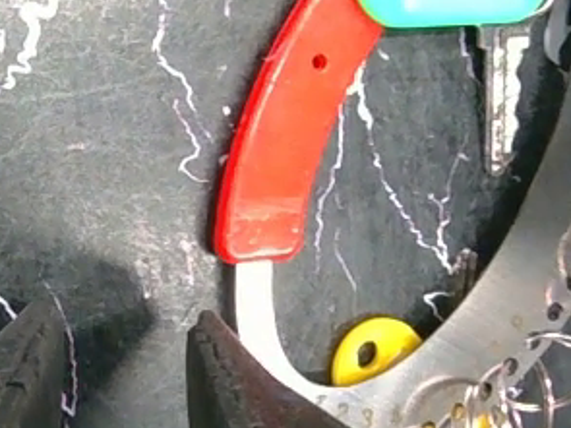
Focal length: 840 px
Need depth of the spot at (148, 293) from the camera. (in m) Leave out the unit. 0.158
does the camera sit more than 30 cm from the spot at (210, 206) No
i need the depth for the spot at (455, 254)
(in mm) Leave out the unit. 195
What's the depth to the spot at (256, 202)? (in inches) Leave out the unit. 6.3
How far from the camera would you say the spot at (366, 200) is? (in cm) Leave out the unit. 18.1
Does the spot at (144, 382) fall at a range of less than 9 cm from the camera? No
